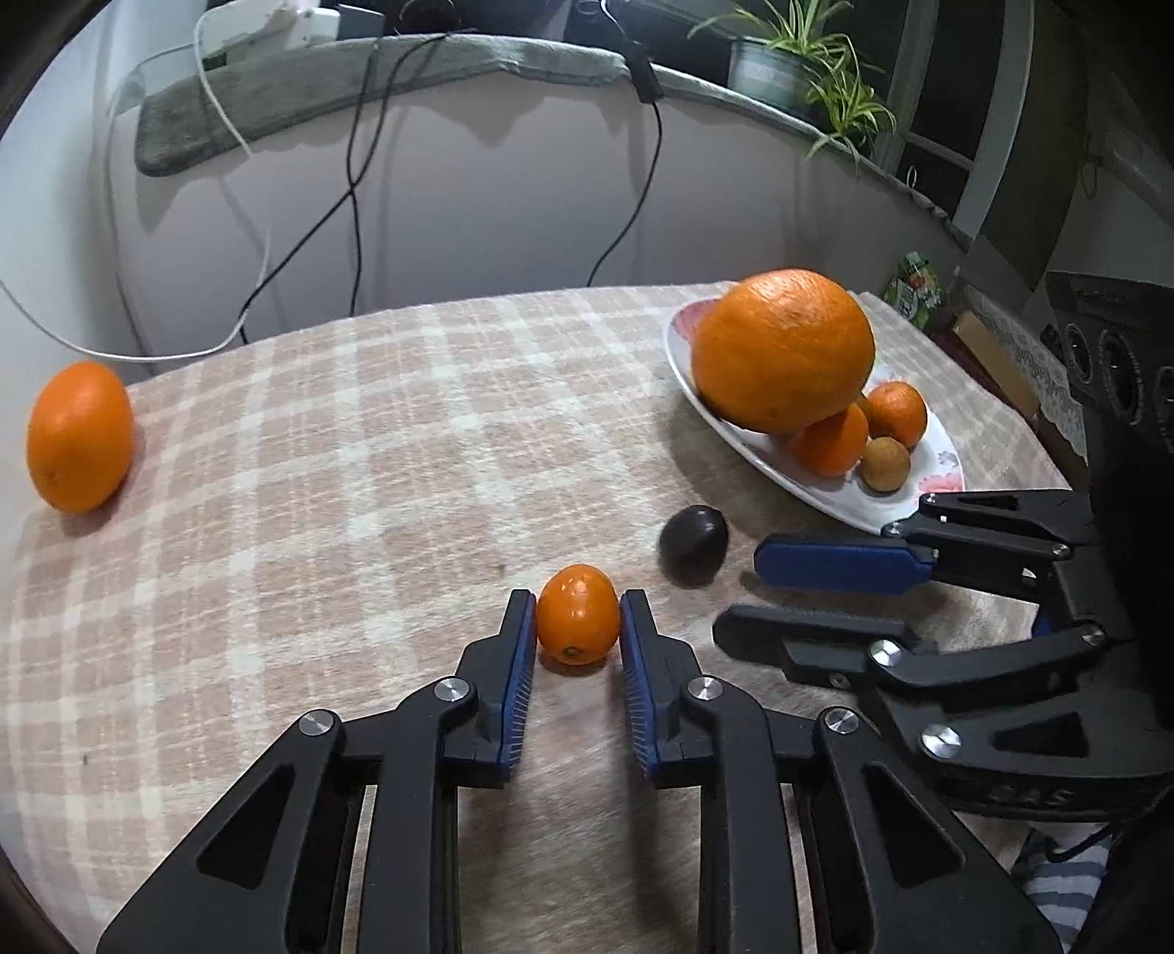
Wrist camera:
### What's the dark fruit at pixel (695, 538)'s width (cm)? Answer in JSON.
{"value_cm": 2.4}

### ok so the dark fruit at pixel (695, 538) and the floral white plate, which one is further away from the camera in this shot
Answer in JSON.
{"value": "floral white plate"}

